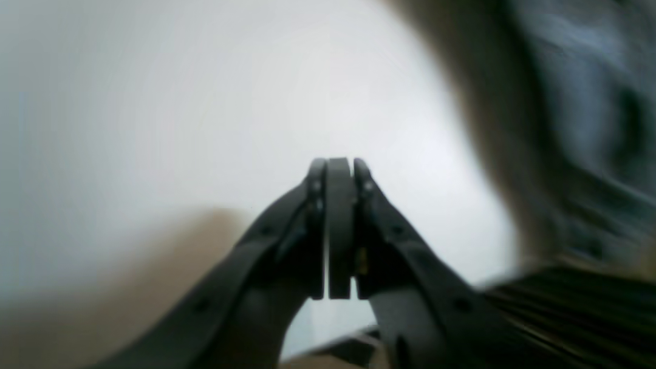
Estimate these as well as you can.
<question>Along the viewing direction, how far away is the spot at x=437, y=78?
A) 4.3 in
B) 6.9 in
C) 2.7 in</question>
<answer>B)</answer>
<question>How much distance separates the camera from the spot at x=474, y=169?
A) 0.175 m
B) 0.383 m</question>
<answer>A)</answer>
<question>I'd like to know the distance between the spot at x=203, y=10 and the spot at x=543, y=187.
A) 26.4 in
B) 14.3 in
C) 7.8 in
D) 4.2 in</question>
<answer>C)</answer>
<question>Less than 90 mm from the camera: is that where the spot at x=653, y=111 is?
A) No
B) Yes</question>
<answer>A)</answer>
